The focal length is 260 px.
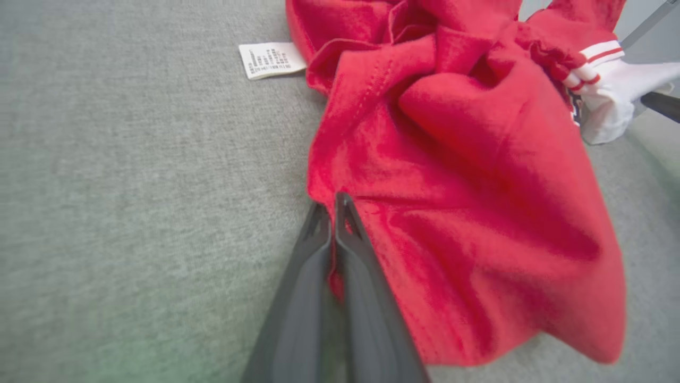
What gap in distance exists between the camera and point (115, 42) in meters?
0.122

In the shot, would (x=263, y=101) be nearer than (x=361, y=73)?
No

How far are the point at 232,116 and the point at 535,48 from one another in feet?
0.538

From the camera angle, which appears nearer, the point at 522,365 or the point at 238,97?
the point at 522,365

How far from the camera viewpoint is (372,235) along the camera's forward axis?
3.65 inches

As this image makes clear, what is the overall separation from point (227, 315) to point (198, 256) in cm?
2.0

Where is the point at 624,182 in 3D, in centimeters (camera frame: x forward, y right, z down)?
(17.2, 19.8, -0.2)

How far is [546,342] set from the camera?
0.100 meters

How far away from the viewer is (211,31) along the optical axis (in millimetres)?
143

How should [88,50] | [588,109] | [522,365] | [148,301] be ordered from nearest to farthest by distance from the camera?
[148,301], [522,365], [88,50], [588,109]

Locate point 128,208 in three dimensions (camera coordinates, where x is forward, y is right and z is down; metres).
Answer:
(0.084, -0.069, 0.008)

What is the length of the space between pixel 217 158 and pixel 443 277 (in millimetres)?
93

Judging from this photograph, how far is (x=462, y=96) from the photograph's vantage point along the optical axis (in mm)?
90

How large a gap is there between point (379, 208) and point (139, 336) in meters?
0.083

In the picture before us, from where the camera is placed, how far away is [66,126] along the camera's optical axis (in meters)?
0.093

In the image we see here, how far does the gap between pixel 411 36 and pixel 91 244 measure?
0.495 feet

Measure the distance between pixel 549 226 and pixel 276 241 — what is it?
0.274 feet

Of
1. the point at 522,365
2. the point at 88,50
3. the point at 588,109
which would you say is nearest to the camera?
the point at 522,365

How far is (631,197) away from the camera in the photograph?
167mm

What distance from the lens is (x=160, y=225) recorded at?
3.30 inches

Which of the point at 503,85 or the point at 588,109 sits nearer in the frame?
the point at 503,85

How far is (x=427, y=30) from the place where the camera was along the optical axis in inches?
4.87

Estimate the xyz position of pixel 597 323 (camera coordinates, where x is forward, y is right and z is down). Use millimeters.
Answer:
(68, 71, 38)
